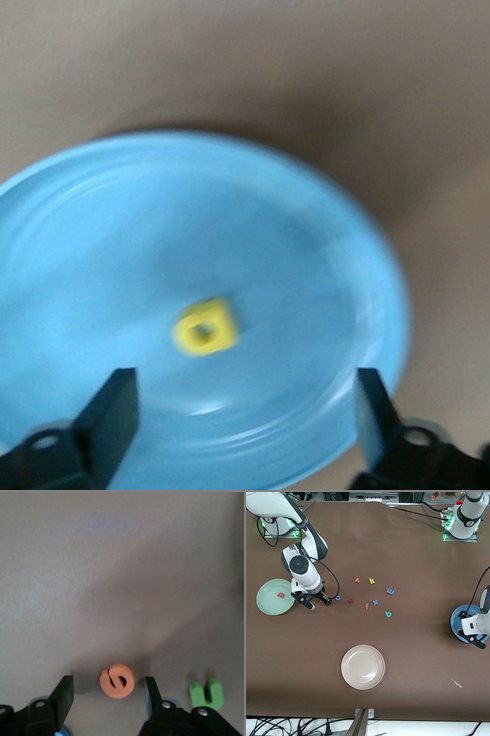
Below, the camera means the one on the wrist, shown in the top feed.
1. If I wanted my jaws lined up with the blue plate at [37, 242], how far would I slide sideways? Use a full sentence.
The left/right displacement of the blue plate at [37, 242] relative to the tool tip is 8.8 cm left.
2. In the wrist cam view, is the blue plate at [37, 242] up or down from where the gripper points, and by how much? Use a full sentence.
In the wrist camera image, the vertical offset of the blue plate at [37, 242] from the gripper's pointing line is 4.8 cm up.
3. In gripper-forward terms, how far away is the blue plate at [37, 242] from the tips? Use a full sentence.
The forward offset of the blue plate at [37, 242] from the gripper's fingertips along the tool axis is 2.6 cm.
